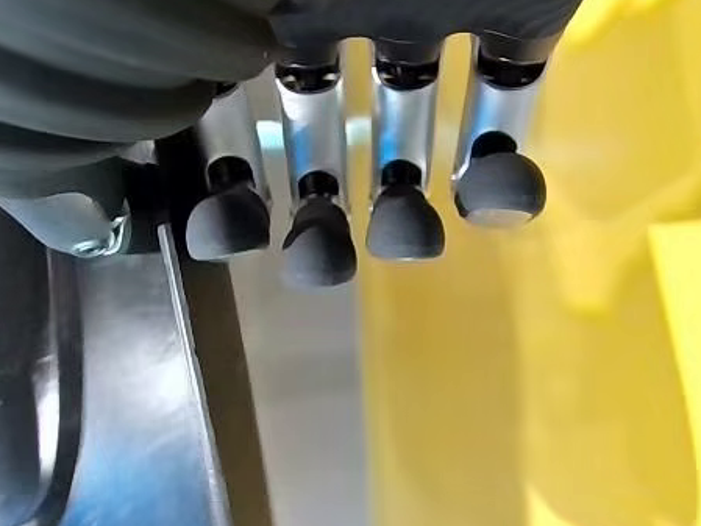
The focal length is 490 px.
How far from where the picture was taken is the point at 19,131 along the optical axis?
0.065 m

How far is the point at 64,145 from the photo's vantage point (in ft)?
0.230

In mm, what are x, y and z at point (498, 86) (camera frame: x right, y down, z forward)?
(33, -39, 110)

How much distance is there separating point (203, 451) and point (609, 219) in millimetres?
175

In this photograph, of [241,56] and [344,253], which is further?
[344,253]

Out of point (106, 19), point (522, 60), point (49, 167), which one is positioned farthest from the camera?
point (522, 60)

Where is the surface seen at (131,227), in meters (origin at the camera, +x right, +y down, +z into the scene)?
(-0.052, -0.008, 0.120)

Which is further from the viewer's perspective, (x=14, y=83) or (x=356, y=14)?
(x=356, y=14)

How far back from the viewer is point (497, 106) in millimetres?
114

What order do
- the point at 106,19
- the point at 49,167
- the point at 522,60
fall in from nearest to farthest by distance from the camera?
the point at 106,19, the point at 49,167, the point at 522,60

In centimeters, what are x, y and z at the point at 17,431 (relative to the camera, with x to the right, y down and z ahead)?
(-13.4, 6.8, 20.5)

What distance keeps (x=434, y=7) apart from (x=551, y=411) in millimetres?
195

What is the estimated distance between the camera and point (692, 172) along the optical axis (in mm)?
178

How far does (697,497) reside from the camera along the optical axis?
18.1cm

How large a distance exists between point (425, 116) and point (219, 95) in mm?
49

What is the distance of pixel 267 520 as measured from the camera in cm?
16.4

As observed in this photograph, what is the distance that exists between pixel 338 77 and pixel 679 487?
7.76 inches

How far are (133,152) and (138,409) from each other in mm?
123

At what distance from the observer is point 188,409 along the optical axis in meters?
0.190

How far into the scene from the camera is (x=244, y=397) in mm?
159

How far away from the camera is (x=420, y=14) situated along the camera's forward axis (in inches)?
3.17

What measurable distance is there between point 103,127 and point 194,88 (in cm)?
1.3
